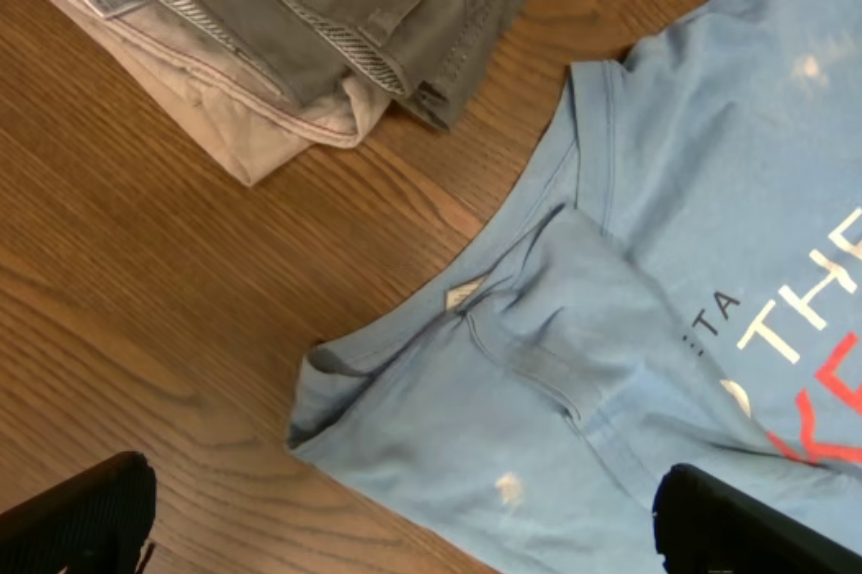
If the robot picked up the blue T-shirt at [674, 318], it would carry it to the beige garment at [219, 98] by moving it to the left in the frame.
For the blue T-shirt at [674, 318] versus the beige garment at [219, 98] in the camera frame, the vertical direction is down.
